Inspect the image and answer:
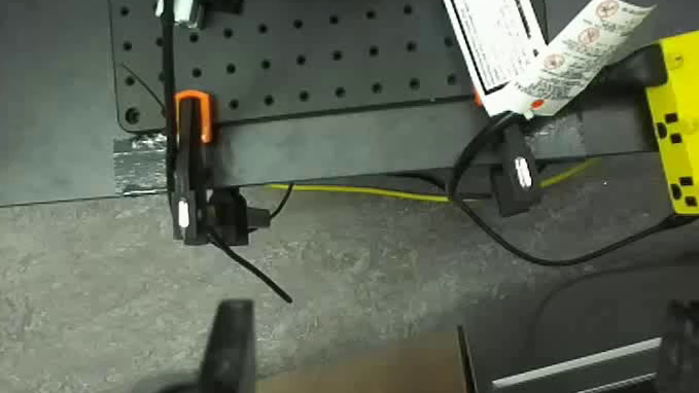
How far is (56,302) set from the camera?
4.637 feet

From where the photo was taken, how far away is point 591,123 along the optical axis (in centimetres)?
50.1

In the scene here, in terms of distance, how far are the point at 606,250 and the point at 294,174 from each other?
0.85 metres

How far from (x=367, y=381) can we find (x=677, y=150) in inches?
23.79

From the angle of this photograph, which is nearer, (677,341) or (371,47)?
(677,341)

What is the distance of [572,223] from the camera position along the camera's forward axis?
1262mm

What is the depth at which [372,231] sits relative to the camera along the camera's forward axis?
1315 millimetres

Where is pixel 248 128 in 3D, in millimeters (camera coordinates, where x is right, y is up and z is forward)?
(-72, 49, 537)

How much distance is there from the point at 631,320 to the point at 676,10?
84.0 cm

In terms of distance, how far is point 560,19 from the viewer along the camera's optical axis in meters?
0.51

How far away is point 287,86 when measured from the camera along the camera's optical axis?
52.8 centimetres

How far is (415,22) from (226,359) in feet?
1.39

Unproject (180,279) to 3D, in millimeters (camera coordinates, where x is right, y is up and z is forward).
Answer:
(-312, -153, 1373)

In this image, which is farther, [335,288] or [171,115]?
[335,288]

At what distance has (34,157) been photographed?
0.56m

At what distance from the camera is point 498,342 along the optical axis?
1268mm

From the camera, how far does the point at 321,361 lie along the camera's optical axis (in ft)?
4.30

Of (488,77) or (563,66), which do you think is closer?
(563,66)

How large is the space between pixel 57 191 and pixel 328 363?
0.83 meters

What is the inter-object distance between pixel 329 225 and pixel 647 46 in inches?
35.28

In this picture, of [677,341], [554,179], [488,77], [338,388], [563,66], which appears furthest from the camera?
[554,179]

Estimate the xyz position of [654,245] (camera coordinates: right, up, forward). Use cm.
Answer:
(48.8, -8.0, 124.2)

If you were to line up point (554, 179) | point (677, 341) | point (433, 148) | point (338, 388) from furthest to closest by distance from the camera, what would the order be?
1. point (554, 179)
2. point (338, 388)
3. point (433, 148)
4. point (677, 341)
